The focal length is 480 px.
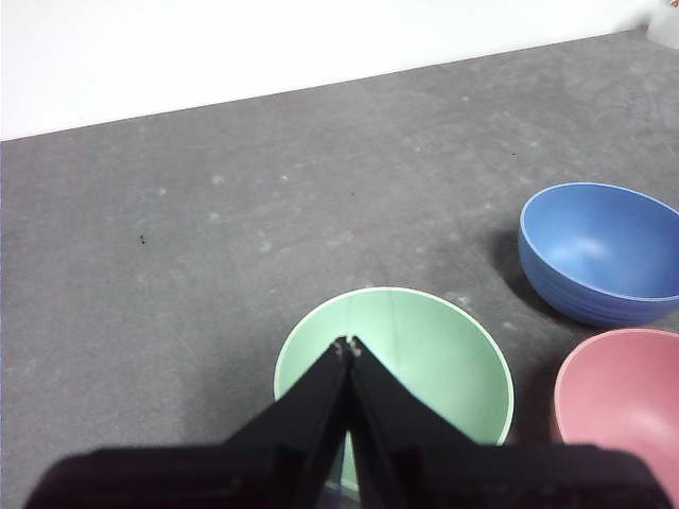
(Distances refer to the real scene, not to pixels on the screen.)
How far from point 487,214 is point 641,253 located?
6.18 inches

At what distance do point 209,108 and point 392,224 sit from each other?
0.386 metres

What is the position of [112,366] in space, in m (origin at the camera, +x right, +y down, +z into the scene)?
(-0.195, 0.092, 0.403)

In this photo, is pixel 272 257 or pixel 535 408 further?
pixel 272 257

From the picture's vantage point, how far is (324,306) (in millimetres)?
352

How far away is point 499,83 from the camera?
81.0 cm

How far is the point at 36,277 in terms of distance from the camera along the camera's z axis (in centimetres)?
47.9

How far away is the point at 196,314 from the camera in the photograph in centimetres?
44.4

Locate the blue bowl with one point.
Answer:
(599,248)

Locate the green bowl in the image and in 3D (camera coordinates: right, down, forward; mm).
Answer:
[425,360], at (61, 81, 375)

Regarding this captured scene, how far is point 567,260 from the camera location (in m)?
0.480

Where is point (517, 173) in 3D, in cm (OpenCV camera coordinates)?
(21.5, -10.4, 61.3)

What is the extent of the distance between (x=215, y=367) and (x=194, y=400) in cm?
3.2

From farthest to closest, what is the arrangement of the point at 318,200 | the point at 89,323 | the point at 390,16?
the point at 390,16 → the point at 318,200 → the point at 89,323

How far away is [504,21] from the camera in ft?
2.831

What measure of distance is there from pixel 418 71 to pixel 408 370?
627 mm

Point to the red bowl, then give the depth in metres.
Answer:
(625, 399), 0.367 metres

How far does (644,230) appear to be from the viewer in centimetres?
45.9

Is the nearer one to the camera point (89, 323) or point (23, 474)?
point (23, 474)

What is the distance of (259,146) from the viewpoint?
0.665 metres
